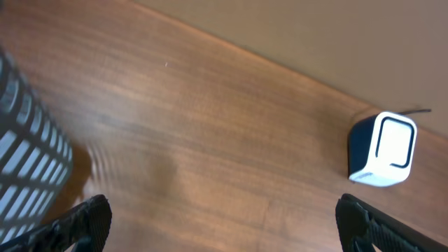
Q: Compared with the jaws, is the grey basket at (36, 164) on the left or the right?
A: The answer is left.
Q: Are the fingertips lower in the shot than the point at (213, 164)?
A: Yes.
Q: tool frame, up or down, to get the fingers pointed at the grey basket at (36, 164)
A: It's down in the gripper's frame.
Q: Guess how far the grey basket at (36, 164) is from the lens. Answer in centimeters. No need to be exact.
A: Depth: 21 centimetres.
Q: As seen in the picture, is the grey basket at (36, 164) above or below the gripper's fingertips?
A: In the picture, the grey basket at (36, 164) is above the gripper's fingertips.
